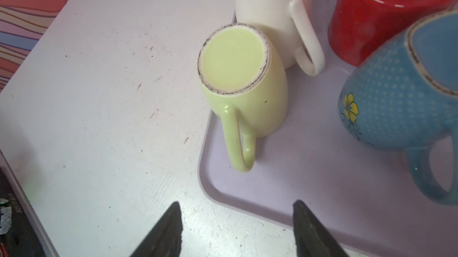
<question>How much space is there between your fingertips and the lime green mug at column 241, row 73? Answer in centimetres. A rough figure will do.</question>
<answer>Measured at the fingertips, my distance to the lime green mug at column 241, row 73 is 8 cm.</answer>
